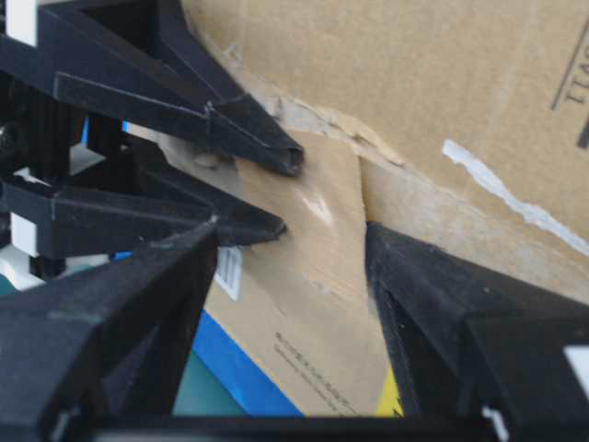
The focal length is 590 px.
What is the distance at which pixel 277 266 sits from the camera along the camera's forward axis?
20.8 centimetres

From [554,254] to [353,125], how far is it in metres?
0.065

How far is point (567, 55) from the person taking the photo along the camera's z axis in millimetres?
116

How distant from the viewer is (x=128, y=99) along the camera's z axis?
15.4cm

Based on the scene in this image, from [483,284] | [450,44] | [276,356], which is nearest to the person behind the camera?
[483,284]

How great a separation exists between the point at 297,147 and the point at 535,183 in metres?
0.068

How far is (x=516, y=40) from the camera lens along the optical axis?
0.405 feet

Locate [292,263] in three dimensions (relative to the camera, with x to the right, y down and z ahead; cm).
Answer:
(0.3, 1.6, 19.9)

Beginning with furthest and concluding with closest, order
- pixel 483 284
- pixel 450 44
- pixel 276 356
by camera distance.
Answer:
pixel 276 356 > pixel 450 44 > pixel 483 284

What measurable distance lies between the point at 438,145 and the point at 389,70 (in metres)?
0.024

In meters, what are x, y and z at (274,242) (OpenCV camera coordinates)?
(-0.003, 0.009, 0.204)

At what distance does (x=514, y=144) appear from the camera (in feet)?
0.423

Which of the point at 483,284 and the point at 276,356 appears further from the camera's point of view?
the point at 276,356

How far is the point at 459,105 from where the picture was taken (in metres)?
0.138

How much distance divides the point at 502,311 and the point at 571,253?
5.3 cm

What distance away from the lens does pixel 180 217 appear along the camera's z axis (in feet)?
0.553

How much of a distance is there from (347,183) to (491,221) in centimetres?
4.5

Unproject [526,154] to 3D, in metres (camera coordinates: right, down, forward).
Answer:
(0.053, -0.014, 0.127)

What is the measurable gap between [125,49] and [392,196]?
8.1 centimetres

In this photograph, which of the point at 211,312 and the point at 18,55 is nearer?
the point at 18,55

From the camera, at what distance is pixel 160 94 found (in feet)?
0.501

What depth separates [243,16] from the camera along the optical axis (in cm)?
19.3

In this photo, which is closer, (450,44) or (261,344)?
(450,44)
